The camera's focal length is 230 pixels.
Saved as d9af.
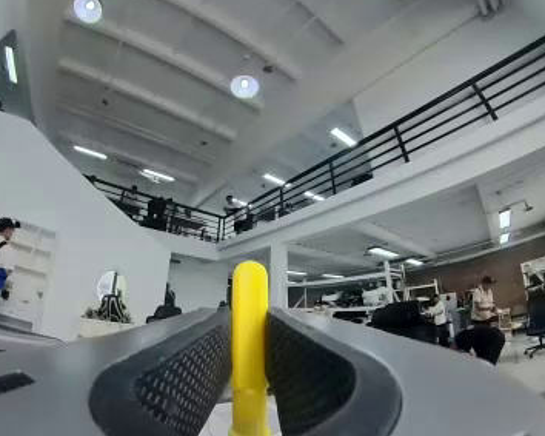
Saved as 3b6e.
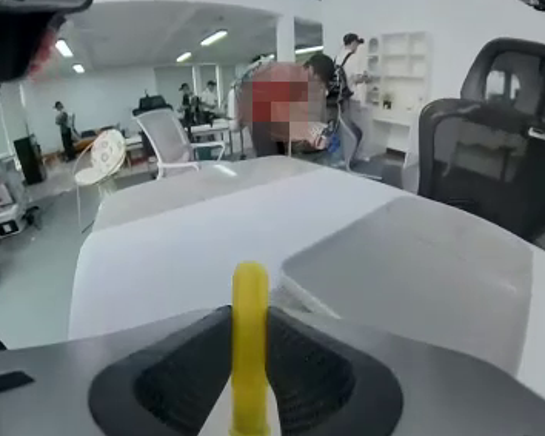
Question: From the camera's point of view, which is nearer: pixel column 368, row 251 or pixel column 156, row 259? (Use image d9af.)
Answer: Pixel column 156, row 259

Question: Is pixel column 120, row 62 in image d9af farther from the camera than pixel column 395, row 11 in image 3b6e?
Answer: Yes

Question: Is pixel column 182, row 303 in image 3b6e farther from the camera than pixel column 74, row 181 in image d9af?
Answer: No

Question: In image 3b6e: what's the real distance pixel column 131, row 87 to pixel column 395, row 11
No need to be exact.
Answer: 5.5m

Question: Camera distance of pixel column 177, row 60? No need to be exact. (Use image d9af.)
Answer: 4.4m

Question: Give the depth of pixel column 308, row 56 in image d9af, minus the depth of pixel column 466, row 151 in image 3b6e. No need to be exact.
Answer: 4.1m

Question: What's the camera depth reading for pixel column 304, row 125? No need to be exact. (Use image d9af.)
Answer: 5.0m

